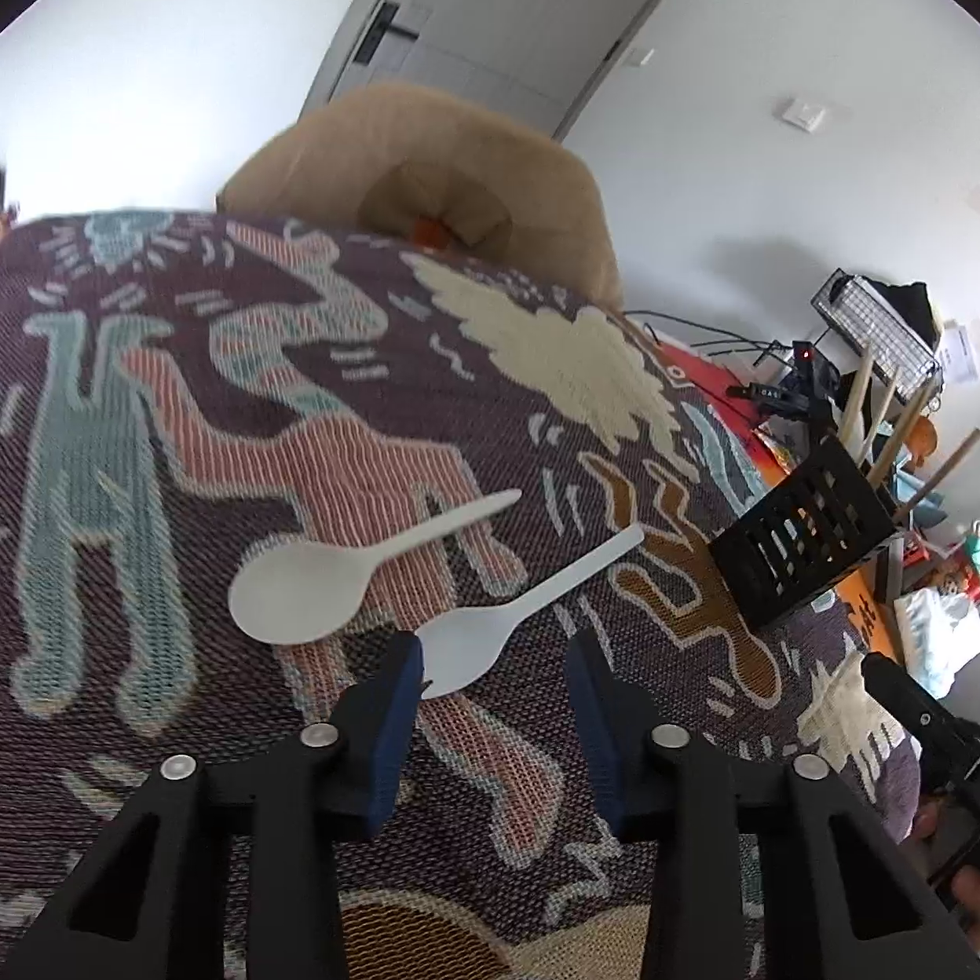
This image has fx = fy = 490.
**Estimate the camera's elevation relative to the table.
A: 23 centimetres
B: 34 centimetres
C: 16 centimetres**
C

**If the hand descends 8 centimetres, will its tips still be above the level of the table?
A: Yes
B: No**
B

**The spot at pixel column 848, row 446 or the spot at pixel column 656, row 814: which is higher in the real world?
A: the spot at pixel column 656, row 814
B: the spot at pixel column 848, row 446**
B

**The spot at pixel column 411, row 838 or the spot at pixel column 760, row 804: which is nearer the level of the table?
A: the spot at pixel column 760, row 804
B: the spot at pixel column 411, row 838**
B

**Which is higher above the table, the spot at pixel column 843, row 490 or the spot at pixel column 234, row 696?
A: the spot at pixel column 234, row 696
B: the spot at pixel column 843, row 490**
B

